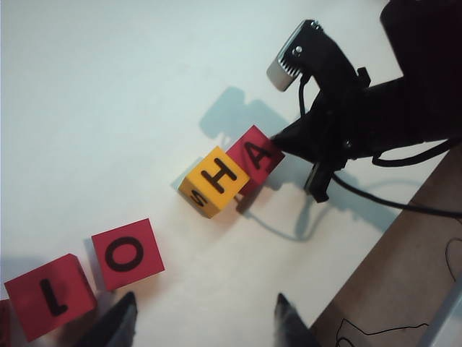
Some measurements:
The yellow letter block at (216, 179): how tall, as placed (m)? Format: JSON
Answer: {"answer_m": 0.060}
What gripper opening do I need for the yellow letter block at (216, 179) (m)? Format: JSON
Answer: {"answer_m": 0.048}
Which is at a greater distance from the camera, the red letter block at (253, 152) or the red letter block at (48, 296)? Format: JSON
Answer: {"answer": "red letter block at (253, 152)"}
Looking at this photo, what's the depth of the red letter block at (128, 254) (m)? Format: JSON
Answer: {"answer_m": 0.290}
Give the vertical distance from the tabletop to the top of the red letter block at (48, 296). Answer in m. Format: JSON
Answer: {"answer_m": 0.051}
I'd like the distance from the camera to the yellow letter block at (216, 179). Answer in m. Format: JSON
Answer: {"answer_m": 0.328}
